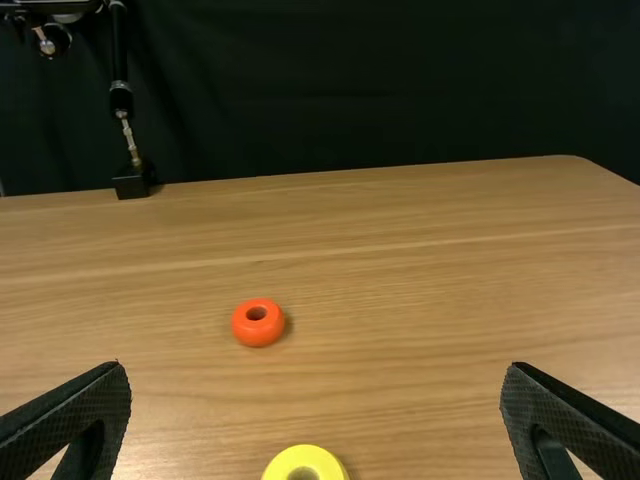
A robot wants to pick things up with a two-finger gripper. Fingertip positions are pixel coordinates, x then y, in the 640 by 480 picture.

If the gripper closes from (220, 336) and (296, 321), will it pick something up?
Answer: Yes

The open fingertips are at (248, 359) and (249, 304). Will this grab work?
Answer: Yes

